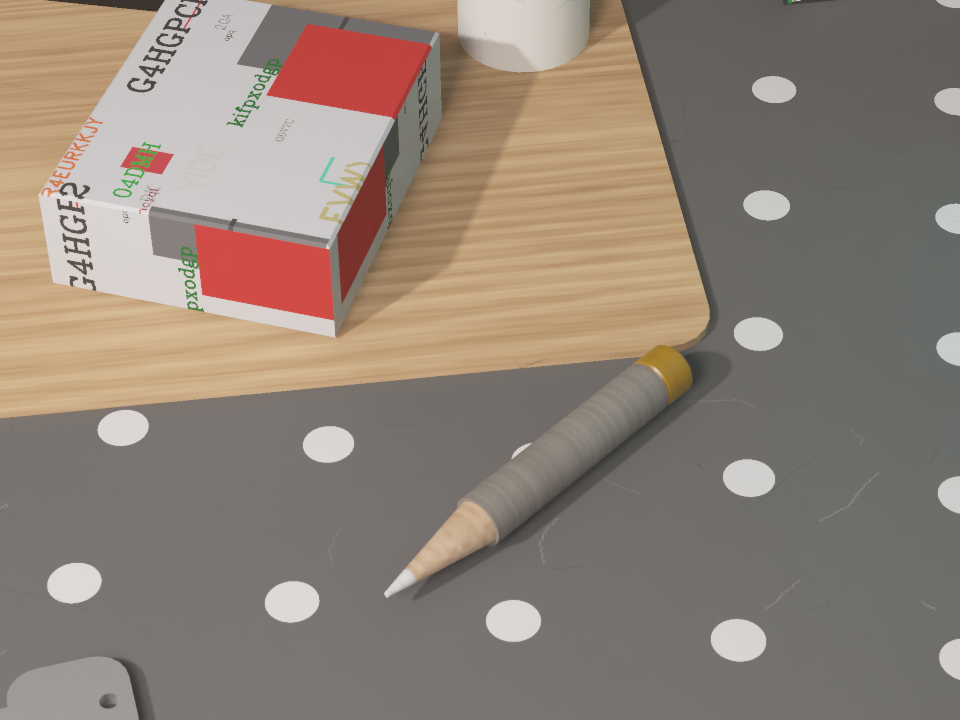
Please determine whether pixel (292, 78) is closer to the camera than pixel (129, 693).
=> No
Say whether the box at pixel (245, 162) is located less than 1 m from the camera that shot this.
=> Yes
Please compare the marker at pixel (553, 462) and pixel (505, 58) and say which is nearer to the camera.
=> The marker at pixel (553, 462)
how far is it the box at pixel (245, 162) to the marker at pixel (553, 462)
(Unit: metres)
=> 0.11 m
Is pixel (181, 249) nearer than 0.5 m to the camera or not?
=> No
